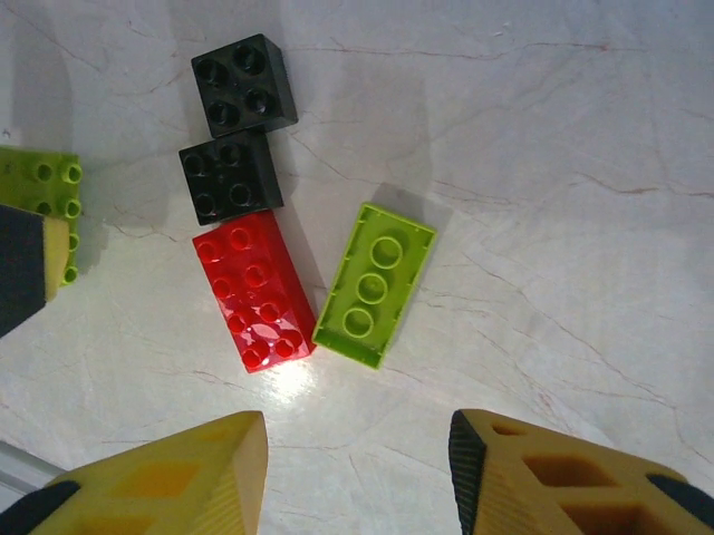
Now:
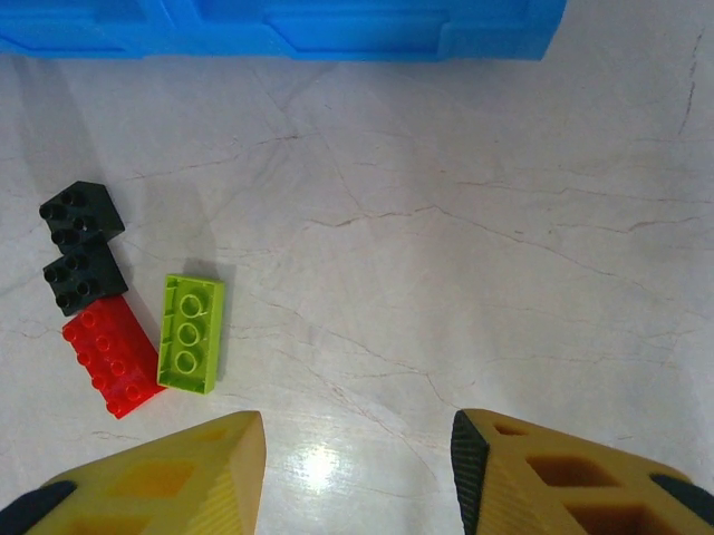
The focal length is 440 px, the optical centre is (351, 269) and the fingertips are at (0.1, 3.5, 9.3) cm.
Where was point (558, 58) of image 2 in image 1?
out of view
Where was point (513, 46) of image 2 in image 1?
out of view
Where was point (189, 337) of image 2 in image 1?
[370, 292]
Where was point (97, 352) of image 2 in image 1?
[240, 282]
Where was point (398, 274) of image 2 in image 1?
[686, 277]
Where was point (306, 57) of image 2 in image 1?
out of view
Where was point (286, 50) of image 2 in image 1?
out of view
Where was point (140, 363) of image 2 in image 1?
[295, 311]
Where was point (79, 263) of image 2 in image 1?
[241, 157]
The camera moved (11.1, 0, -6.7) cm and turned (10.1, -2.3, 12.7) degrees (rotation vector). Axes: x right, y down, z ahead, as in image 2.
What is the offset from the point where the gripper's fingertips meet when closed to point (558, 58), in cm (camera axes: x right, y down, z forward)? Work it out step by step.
In image 1: out of view, so can't triangulate
Estimated depth ≈ 20.5 cm
Right of the camera ≈ 9.8 cm
Down from the camera ≈ -9.9 cm
From the fingertips = (right, down, depth) - fingertips = (9.8, -9.9, 20.5) - (0.1, 3.5, 9.3) = (9.7, -13.4, 11.2) cm
Would the fingertips close on that exact spot? no
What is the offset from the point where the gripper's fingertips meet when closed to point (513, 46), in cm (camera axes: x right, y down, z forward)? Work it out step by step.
In image 1: out of view, so can't triangulate
Estimated depth ≈ 17.3 cm
Right of the camera = (x - centre x) × depth / focal length = (513 - 351) × 17.3 / 440 = 6.4 cm
Down from the camera = (y - centre y) × depth / focal length = (46 - 269) × 17.3 / 440 = -8.8 cm
From the fingertips = (right, down, depth) - fingertips = (6.4, -8.8, 17.3) - (0.1, 3.5, 9.3) = (6.3, -12.3, 8.0) cm
Would the fingertips close on that exact spot? no
